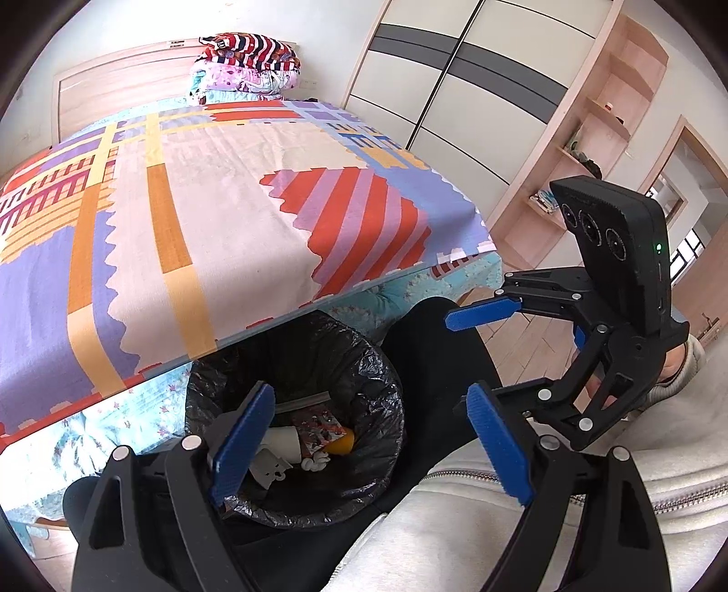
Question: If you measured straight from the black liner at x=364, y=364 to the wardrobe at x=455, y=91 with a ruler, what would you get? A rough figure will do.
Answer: 188 cm

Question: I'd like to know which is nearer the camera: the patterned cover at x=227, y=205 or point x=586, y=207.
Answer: point x=586, y=207

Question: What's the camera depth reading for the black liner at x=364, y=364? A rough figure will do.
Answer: 34 cm

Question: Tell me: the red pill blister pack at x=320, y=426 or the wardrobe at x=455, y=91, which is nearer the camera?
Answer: the red pill blister pack

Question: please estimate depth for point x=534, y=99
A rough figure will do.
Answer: 104 cm

